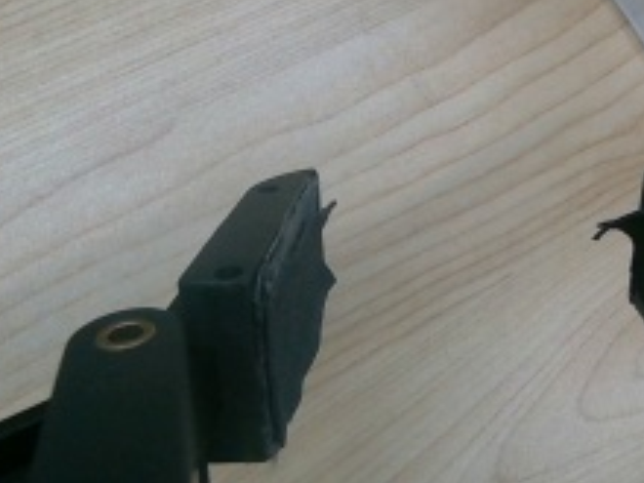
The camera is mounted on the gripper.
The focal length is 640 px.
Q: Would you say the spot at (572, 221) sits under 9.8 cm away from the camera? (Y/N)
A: N
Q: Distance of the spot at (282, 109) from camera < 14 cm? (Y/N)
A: N
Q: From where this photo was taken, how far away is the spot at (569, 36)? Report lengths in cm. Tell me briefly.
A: Approximately 19.5 cm.
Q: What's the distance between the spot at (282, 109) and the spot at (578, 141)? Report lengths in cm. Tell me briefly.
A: Around 9.1 cm, point to point.
